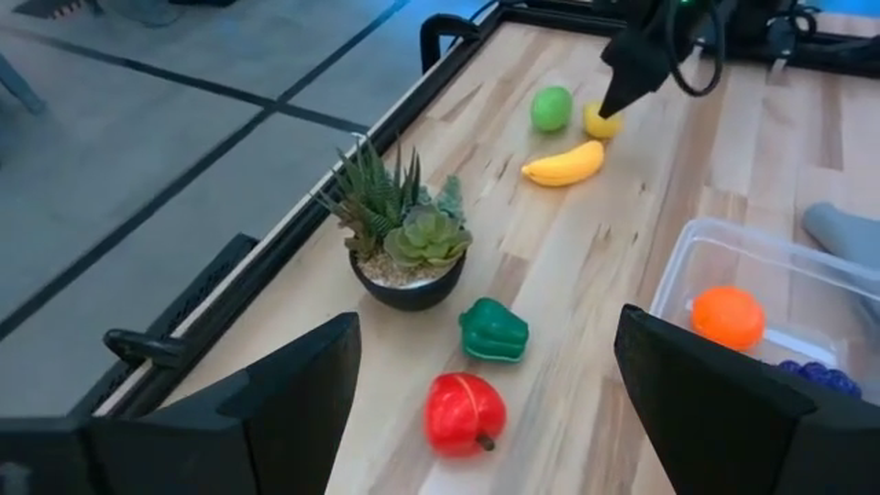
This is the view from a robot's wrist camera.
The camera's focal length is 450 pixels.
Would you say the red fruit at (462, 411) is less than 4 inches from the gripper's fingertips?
No.
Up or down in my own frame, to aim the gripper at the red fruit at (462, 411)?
Down.
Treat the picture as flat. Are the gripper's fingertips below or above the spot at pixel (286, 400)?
Above.
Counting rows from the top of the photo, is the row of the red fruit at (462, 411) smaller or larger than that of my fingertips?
Larger.
